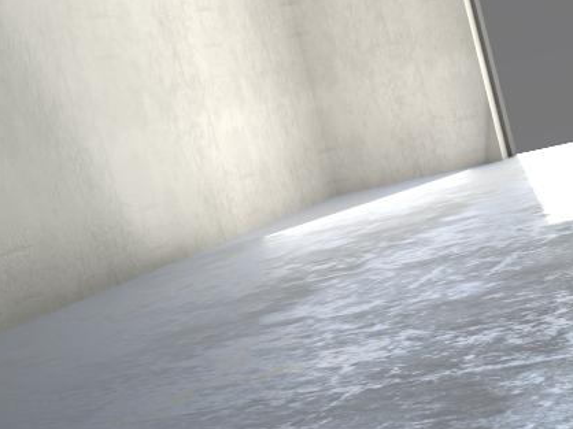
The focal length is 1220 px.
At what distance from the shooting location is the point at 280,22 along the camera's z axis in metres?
7.87

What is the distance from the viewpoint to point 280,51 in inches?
307

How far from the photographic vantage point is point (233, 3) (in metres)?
7.40

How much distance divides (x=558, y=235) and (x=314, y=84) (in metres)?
4.28

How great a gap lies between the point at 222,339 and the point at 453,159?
426 cm

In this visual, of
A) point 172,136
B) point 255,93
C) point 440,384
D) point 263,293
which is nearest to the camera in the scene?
point 440,384

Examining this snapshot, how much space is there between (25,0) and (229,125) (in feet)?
5.49

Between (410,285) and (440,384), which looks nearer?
(440,384)

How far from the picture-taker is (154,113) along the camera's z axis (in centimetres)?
650

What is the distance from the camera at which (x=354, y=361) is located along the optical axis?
9.38 feet

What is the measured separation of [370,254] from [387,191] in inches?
110

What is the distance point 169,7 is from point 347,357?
13.9 feet

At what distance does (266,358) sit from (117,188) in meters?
3.09

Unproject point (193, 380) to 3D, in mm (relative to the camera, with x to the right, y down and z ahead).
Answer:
(-228, 415, 3154)

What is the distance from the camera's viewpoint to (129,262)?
611cm

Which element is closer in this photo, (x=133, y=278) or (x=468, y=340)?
(x=468, y=340)

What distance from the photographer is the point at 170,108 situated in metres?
6.63

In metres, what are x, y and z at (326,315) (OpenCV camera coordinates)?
(0.12, 0.29, 3.57)

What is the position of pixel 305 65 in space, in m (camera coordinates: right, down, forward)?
(0.12, -0.99, 8.03)

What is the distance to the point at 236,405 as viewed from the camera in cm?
274

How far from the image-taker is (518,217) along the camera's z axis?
4.61m

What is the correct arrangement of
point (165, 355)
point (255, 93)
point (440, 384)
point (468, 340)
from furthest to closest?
point (255, 93) > point (165, 355) > point (468, 340) > point (440, 384)

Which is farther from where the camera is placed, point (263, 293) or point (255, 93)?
point (255, 93)
